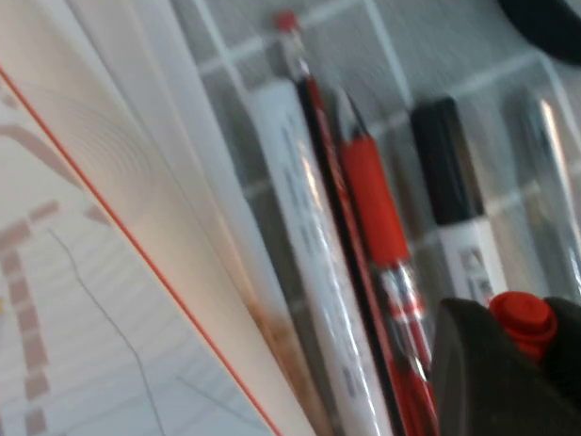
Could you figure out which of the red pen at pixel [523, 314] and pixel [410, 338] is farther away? Pixel [410, 338]
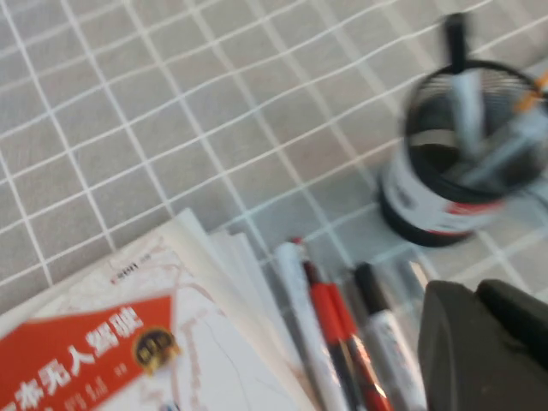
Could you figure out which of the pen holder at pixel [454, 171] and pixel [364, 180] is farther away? Pixel [364, 180]
